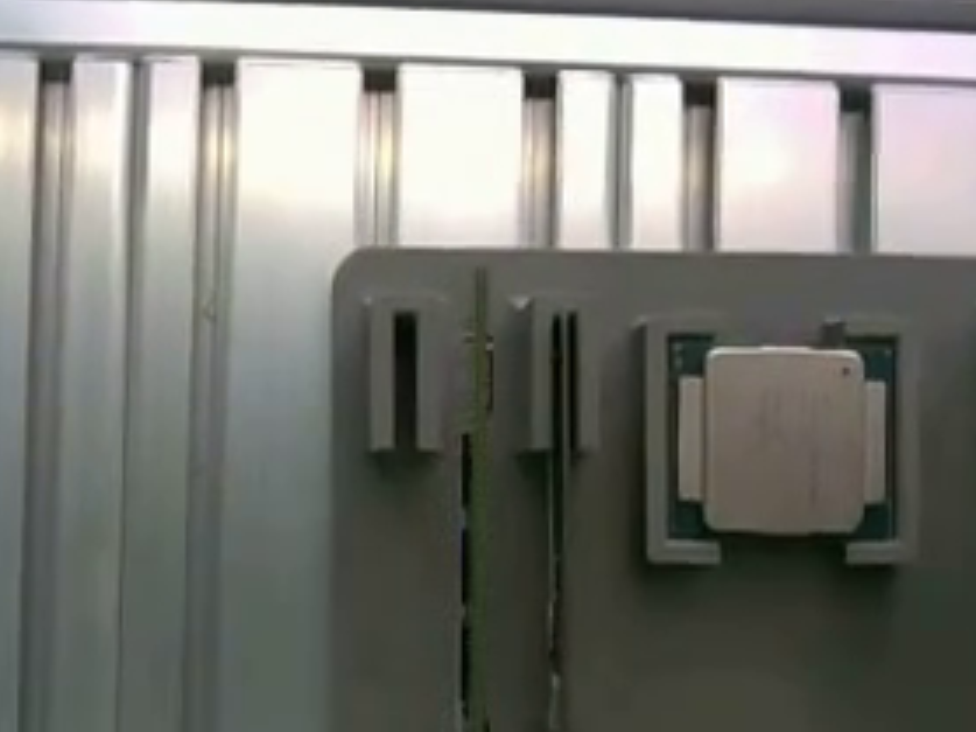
<question>How wide does the square silver processor chip measure?</question>
<answer>0.039 metres</answer>
<question>Please report the distance between the lens and the square silver processor chip.</question>
<answer>0.318 metres</answer>
<question>What's the range from the camera to the grey plastic holder plate @ [764, 698]?</question>
<answer>0.330 metres</answer>
